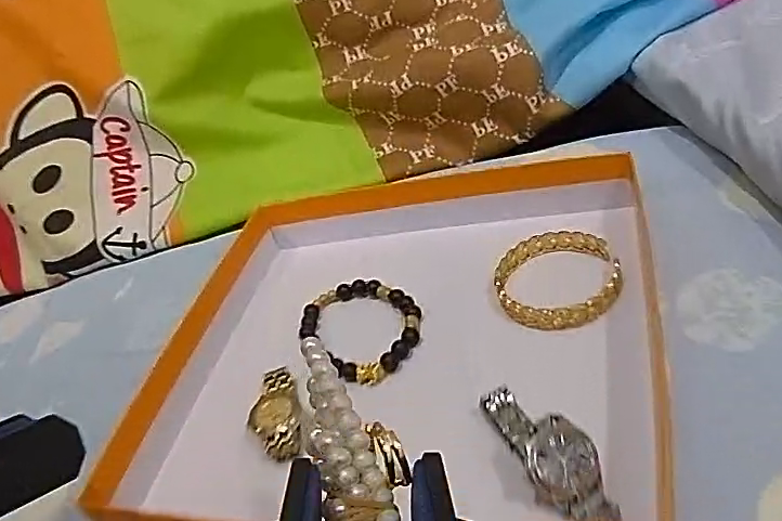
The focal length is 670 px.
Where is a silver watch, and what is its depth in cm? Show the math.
Location: (554, 450)
Edges: (528, 475), (590, 436)
Apparent size = sqrt((590 - 528)**2 + (475 - 436)**2) = 73 px
Physical size ~ 2.3 cm
Distance = focal length * physical size / apparent size = 670 * 2.3 / 73 = 21.1 cm
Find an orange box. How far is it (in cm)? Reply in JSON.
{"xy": [180, 479], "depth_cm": 26.8}
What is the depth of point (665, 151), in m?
0.348
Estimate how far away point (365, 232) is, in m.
0.364
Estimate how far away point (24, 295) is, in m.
0.525
